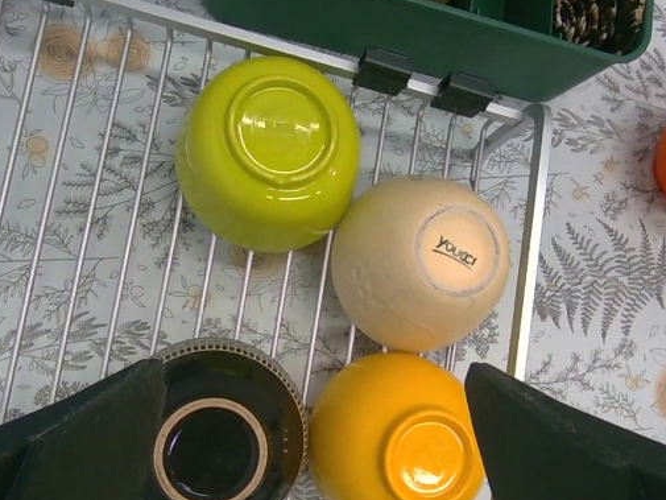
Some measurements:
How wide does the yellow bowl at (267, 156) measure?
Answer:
Around 0.098 m
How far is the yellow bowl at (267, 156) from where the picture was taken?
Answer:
Around 0.267 m
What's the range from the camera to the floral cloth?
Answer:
Around 0.425 m
